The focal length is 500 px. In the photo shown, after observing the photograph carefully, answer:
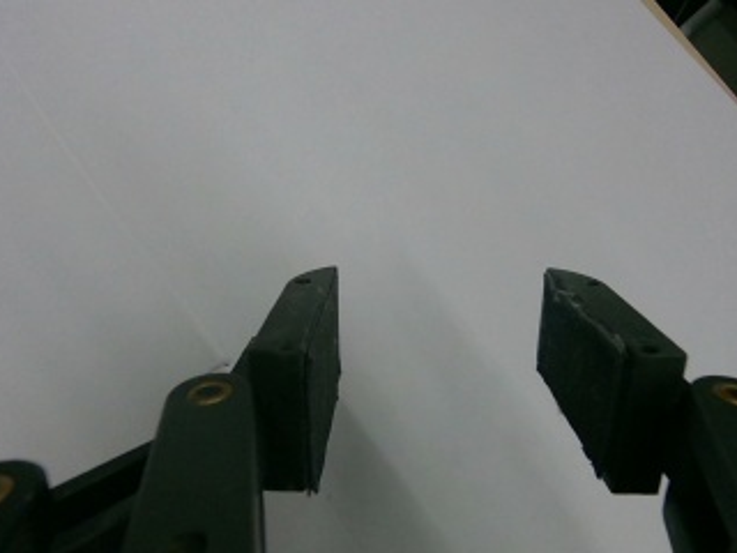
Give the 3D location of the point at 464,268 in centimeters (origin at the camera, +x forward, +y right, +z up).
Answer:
(17.3, 3.4, 0.3)

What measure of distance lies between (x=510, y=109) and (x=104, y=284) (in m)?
0.180

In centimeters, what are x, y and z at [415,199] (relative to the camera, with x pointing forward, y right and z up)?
(17.8, 1.7, 2.8)

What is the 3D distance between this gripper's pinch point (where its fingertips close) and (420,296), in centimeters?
4.9

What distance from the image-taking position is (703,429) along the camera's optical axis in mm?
61

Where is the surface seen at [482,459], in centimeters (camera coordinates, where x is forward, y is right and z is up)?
(14.5, 3.4, -5.4)

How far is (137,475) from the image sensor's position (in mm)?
68

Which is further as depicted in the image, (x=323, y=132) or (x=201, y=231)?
(x=323, y=132)

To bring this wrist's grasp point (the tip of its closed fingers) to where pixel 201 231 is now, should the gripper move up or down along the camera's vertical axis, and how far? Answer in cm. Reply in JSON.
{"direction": "up", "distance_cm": 2.1}

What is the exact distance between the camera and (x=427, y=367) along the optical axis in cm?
15.0

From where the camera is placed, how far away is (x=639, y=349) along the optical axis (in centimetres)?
7.0

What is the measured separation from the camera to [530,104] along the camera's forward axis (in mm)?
233

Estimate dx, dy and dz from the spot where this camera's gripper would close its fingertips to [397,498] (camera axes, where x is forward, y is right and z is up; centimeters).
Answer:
(1.9, -0.8, -5.0)

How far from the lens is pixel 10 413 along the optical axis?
0.107 m

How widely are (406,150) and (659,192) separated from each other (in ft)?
0.482

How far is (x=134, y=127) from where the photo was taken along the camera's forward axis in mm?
147

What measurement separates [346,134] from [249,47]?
4.6cm

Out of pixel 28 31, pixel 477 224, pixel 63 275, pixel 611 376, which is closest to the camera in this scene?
pixel 611 376

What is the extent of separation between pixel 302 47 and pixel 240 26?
2.3cm

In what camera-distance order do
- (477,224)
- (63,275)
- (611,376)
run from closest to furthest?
1. (611,376)
2. (63,275)
3. (477,224)

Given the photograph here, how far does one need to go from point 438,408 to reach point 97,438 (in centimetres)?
8.7

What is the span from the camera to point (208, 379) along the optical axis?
2.93 inches

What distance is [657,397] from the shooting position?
70mm

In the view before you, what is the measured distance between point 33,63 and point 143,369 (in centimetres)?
9.4

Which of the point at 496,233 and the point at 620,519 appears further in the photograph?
the point at 496,233

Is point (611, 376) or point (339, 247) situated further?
point (339, 247)

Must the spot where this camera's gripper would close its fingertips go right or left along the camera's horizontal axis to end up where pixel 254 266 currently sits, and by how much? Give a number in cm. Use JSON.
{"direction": "left", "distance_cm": 4.7}
